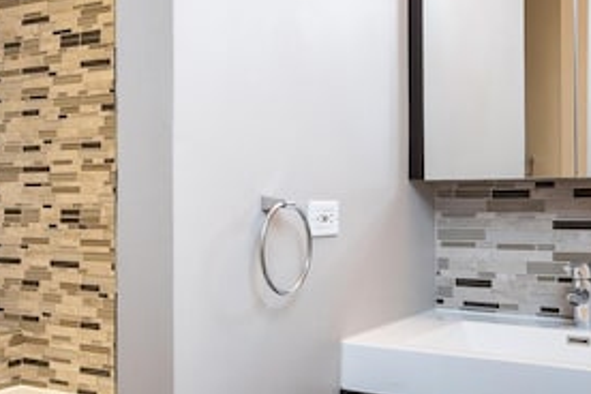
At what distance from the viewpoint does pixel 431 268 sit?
7.66 feet

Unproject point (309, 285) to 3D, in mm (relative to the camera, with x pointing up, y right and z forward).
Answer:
(-197, 33, 1793)

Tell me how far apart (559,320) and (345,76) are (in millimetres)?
876

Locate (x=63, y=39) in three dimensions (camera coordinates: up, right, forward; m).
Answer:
(0.56, -0.82, 2.90)

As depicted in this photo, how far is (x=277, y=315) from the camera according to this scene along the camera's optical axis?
66.6 inches

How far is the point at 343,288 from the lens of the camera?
1.91m

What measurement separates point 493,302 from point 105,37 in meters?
1.57

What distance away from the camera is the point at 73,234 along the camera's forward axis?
2881 mm

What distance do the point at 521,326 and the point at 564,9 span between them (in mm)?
828

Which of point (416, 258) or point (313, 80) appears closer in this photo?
point (313, 80)

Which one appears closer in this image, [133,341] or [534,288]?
[133,341]

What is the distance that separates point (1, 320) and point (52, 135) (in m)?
0.74

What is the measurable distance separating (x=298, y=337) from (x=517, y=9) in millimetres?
1035

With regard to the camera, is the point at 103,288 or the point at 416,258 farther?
the point at 103,288

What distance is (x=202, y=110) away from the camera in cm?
150

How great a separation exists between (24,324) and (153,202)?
1780mm

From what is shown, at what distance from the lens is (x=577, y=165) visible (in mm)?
1971

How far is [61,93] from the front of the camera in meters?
2.91

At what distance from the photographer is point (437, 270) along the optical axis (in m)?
2.35

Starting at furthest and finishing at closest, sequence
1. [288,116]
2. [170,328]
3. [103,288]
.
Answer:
[103,288]
[288,116]
[170,328]

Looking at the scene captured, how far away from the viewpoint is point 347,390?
74.2 inches

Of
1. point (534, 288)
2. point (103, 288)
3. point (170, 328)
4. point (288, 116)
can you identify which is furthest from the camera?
point (103, 288)

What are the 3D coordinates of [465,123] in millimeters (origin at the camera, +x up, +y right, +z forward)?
(200, 461, 2145)
